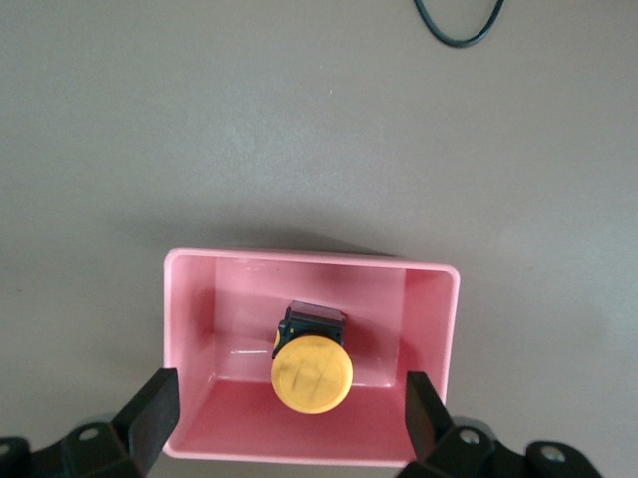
* **the spot at (167, 137) camera range:** 244 mm
* **pink bin (x, y):** (434, 308)
* **the yellow button near (312, 374) / the spot at (149, 325) distance:** 134 mm
* **distance camera to the spot at (340, 222):** 254 mm
